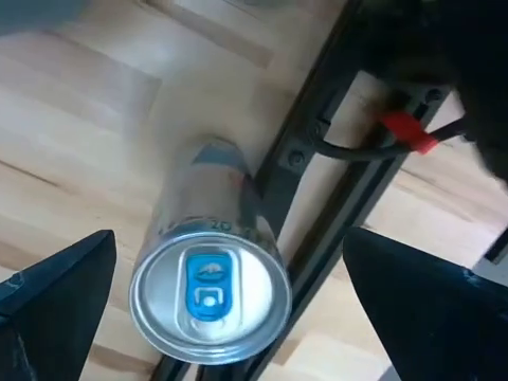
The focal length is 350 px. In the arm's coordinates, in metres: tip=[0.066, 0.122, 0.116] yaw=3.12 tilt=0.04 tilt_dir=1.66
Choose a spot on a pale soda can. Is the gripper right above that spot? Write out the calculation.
Pale soda can: pixel (210, 277)
Spot straight below the gripper: (238, 246)
Offset right in the image ~ -0.010 m
Offset up in the image ~ -0.007 m
Image right, in the arm's axes = (cos(yaw), sin(yaw)) = (cos(3.12), sin(3.12)) = (-1.000, 0.022)
Image up, in the arm's axes = (-sin(yaw), cos(yaw)) = (-0.022, -1.000)
Move = offset right * image right + offset up * image up = -0.010 * (-1.000, 0.022) + (-0.007) * (-0.022, -1.000) = (0.010, 0.007) m
Goal = tip + move = (0.066, 0.122) + (0.010, 0.007) = (0.076, 0.129) m
Distance to move = sqrt(0.010**2 + 0.007**2) = 0.012 m
Lined up (within 0.02 m)? 0.012 < 0.02, so yes
